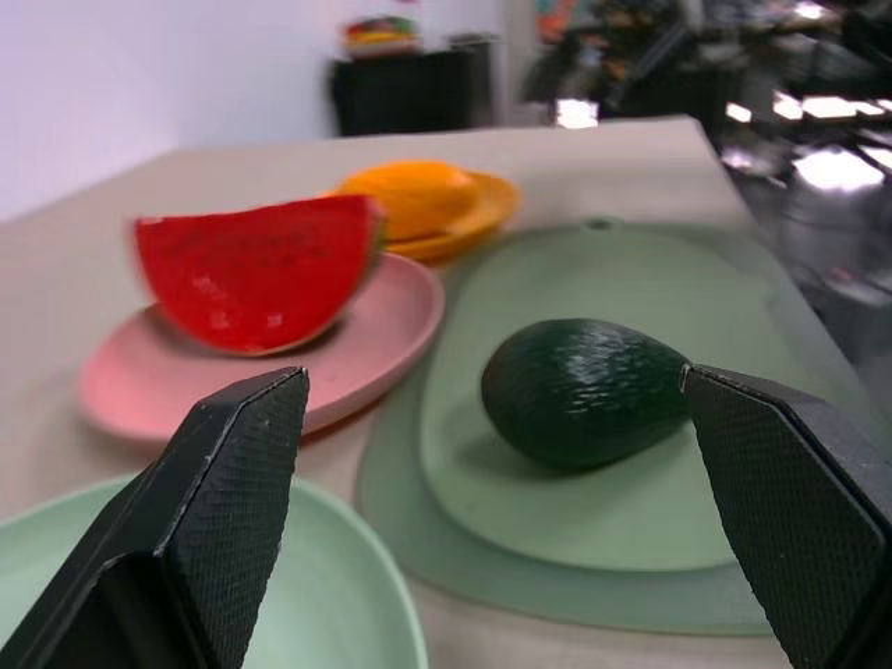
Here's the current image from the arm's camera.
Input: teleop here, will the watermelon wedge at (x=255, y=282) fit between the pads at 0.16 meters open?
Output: Yes
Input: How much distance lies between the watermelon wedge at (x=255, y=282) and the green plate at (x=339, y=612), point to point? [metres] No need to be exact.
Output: 0.19
